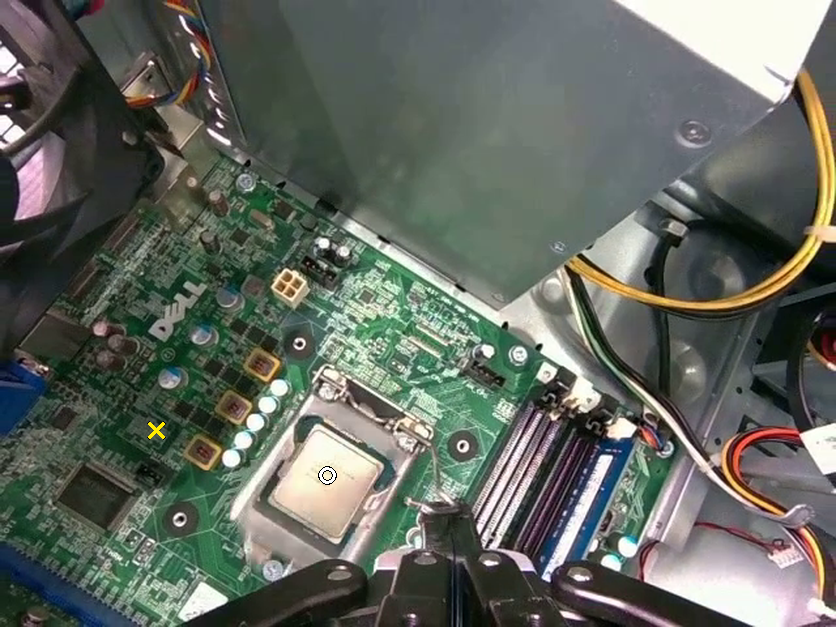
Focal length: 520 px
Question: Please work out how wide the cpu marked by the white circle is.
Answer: Around 30 mm

